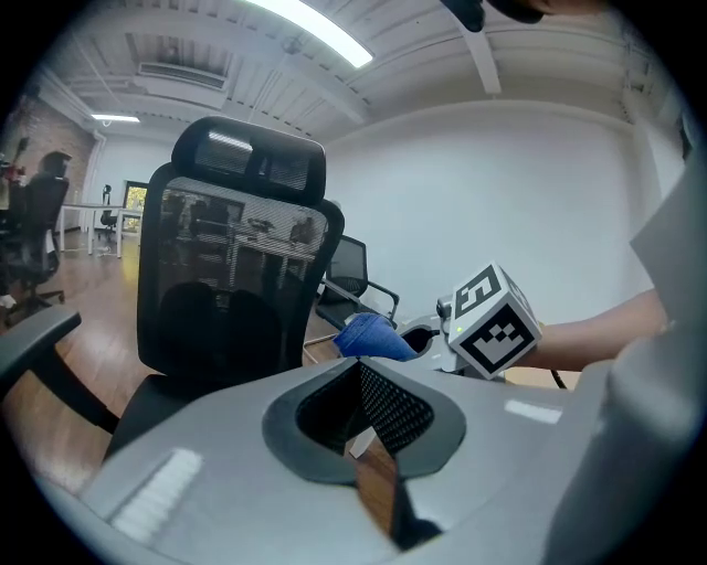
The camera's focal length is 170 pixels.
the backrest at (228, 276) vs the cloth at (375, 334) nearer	The cloth.
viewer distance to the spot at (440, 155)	130.0cm.
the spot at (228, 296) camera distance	33.0cm.
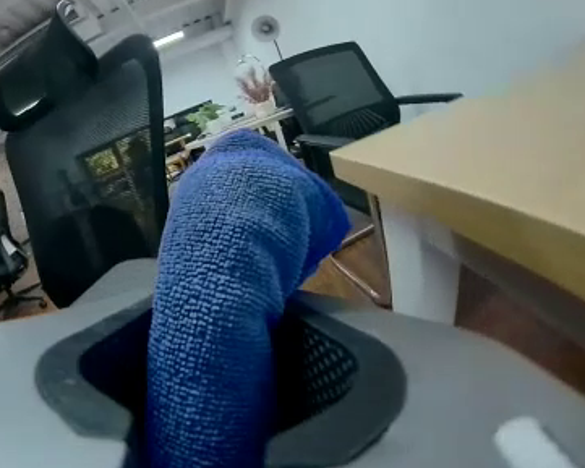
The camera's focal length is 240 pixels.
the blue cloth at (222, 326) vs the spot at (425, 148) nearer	The blue cloth at (222, 326).
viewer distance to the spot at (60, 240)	37.8cm.
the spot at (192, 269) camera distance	7.2cm.
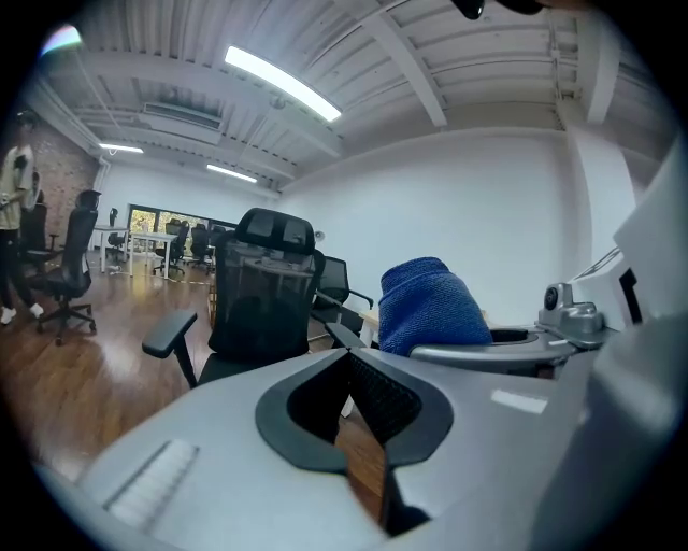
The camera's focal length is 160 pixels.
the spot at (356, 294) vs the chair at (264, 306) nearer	The chair at (264, 306).
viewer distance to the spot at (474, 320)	9.3cm.
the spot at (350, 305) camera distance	216.1cm.
